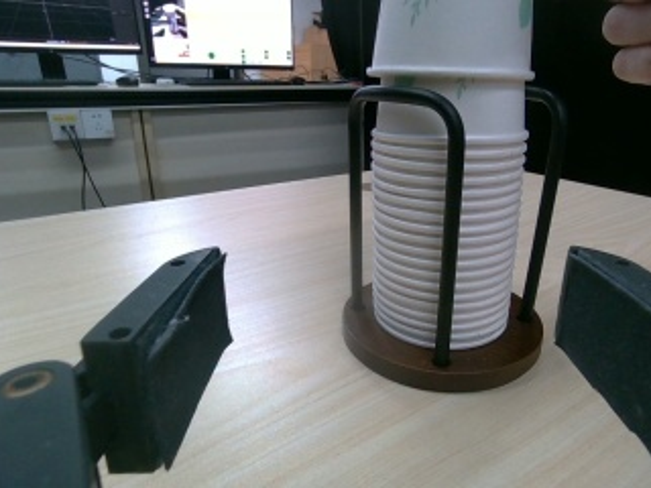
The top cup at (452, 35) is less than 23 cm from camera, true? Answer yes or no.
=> Yes
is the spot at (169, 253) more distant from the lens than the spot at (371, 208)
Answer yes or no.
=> No
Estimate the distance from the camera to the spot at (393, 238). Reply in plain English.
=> I'd estimate 20.5 cm.
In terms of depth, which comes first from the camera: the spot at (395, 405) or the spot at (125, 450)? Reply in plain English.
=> The spot at (125, 450) is in front.
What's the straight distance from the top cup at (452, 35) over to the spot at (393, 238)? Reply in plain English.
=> I get 8.8 cm.
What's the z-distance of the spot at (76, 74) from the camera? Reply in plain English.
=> Looks like 175.1 cm.
